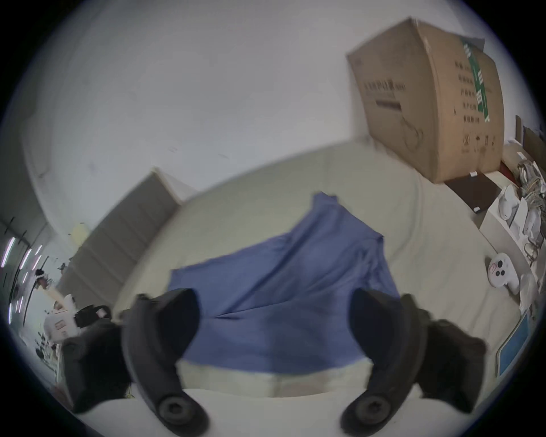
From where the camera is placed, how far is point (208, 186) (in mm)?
1168

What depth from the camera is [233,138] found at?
921 mm

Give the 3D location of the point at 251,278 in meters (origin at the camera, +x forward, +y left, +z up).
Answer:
(0.371, 0.051, -0.144)

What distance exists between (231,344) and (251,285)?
0.143 m

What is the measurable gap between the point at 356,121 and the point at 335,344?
1037 millimetres

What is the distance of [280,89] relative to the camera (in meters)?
0.703

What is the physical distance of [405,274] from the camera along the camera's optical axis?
229mm

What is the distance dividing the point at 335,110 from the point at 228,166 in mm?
773

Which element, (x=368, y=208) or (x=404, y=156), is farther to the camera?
(x=404, y=156)

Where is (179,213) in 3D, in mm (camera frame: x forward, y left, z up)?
(1056, 680, 41)

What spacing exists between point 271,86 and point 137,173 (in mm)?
1366

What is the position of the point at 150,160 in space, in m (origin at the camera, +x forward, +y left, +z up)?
(1.039, 1.028, 0.487)

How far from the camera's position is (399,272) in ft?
0.786

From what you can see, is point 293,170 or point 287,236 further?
point 293,170

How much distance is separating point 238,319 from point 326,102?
1032 millimetres

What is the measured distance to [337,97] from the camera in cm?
68.9

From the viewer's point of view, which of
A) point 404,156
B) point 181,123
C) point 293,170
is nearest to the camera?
point 404,156

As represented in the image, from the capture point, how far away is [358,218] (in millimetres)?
383

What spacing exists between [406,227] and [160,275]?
85.7 cm

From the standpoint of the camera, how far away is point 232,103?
2.538ft

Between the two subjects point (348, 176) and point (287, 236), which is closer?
point (287, 236)

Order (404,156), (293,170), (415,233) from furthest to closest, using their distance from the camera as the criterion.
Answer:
(293,170)
(404,156)
(415,233)

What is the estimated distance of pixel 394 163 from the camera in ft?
1.618
